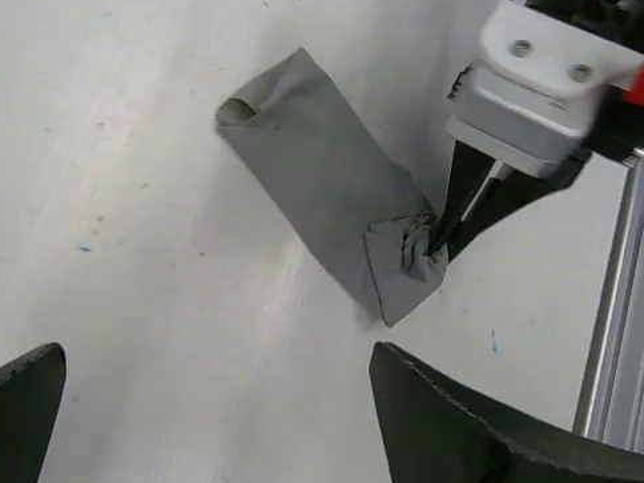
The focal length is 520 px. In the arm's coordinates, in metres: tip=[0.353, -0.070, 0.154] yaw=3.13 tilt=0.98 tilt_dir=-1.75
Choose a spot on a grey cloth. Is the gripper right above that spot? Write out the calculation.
Grey cloth: at (353, 204)
Where the gripper would land: (166, 342)
Error right in the image ≈ 0.115 m
Error up in the image ≈ 0.085 m
Image right, in the arm's axes = (cos(yaw), sin(yaw)) = (cos(3.13), sin(3.13)) = (-1.000, 0.012)
Image up, in the arm's axes = (-sin(yaw), cos(yaw)) = (-0.012, -1.000)
Move = error right * image right + error up * image up = 0.115 * (-1.000, 0.012) + 0.085 * (-0.012, -1.000) = (-0.116, -0.084) m
New position = tip + move = (0.353, -0.070) + (-0.116, -0.084) = (0.237, -0.154) m
Length of the move = sqrt((-0.116)^2 + (-0.084)^2) = 0.143 m
Lined up (within 0.02 m)? 0.143 >= 0.02, so no
